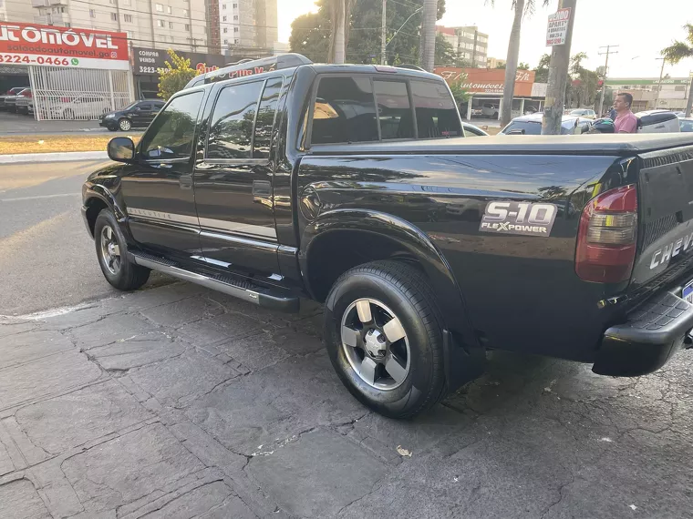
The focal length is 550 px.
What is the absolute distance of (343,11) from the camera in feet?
55.2

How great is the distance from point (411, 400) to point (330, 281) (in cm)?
104

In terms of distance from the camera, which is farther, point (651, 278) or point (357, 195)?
point (357, 195)

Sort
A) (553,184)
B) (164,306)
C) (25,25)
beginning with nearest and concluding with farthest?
(553,184) → (164,306) → (25,25)

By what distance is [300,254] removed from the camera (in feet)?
11.3

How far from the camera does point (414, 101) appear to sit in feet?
14.1

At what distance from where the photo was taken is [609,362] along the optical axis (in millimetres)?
2338

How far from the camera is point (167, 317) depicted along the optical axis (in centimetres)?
472

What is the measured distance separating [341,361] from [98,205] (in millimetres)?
3662

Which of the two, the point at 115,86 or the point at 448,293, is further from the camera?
the point at 115,86

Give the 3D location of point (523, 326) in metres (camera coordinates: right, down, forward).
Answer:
(0.82, 0.31, 2.52)

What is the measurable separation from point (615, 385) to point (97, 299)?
4.47m

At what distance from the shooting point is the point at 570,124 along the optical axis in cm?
1656

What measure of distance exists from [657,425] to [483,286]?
137 cm

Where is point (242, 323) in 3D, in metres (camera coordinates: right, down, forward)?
(-0.87, 0.54, 4.55)

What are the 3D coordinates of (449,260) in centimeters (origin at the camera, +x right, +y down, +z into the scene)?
(50, 1, 266)

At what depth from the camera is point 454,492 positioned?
8.11 ft

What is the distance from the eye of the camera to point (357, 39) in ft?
157

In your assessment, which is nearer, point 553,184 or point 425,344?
point 553,184

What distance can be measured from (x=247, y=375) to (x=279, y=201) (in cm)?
118

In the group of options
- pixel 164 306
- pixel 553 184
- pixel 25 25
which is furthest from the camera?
pixel 25 25

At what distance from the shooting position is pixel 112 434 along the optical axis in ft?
9.72

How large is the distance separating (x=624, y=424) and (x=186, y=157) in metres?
3.52
